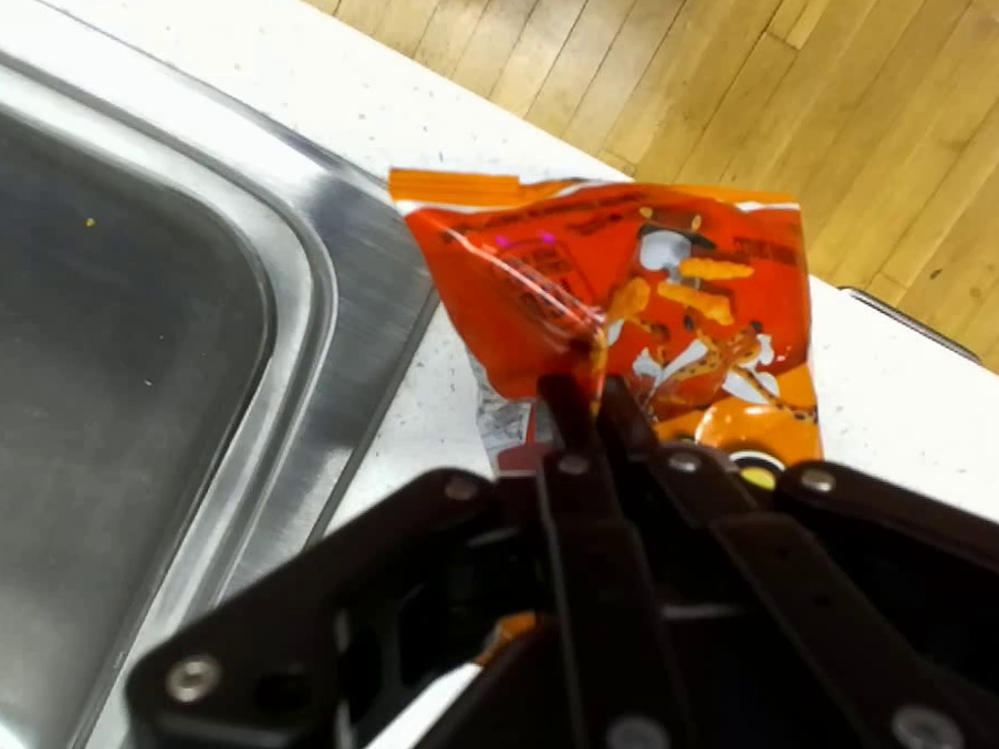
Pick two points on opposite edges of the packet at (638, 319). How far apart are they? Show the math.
True size ≈ 7.8 cm
Edge pixels: (447, 308), (810, 329)
Apparent size = √((810 − 447)² + (329 − 308)²) = 364 px
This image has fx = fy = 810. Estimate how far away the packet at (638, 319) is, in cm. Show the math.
Distance from the camera = focal length × true size ÷ apparent size = 810 × 7.8 ÷ 364 = 17.4 cm
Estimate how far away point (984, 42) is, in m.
1.157
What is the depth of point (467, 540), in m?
0.117
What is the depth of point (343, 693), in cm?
9.5
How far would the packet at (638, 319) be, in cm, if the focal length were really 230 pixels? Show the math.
Distance from the camera = focal length × true size ÷ apparent size = 230 × 7.8 ÷ 364 = 4.9 cm
